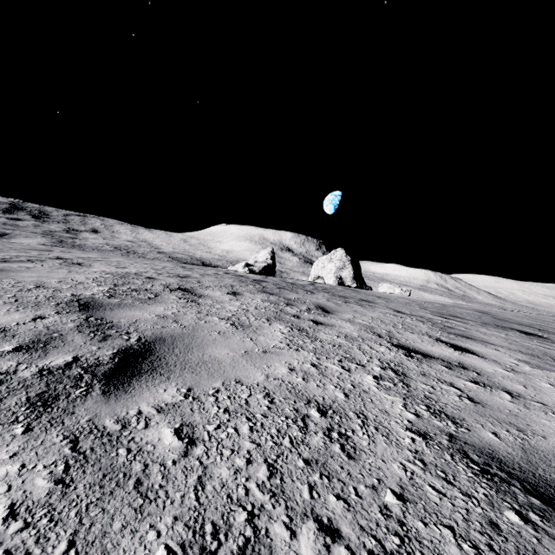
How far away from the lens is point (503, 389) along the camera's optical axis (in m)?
2.60

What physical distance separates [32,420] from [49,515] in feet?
1.92

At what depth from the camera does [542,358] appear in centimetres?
411

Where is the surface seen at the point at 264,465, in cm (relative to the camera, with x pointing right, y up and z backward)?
(-6, -85, -125)

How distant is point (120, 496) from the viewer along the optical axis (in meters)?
1.00

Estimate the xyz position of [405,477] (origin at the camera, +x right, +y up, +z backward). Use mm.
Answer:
(599, -936, -1300)

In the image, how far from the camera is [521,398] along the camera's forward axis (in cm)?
245

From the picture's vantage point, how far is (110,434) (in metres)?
1.29

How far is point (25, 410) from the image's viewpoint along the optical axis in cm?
135

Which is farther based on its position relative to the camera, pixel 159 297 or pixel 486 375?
pixel 159 297

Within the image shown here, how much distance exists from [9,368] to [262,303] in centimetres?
381

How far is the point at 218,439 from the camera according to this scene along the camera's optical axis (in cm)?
138

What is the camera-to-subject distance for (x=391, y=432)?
165cm

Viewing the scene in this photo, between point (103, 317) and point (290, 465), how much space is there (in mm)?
2577

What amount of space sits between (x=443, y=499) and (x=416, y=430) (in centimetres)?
52

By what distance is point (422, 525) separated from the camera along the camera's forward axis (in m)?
1.06

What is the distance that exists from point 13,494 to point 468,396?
9.40ft

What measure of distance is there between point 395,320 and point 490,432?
394cm

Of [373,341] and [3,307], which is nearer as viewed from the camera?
[3,307]

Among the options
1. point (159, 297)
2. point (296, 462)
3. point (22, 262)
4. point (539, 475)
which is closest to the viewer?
point (296, 462)

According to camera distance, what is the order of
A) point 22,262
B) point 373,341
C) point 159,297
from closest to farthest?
point 373,341 → point 159,297 → point 22,262

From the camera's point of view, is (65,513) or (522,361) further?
(522,361)

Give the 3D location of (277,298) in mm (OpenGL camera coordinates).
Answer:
(10, -471, -6156)
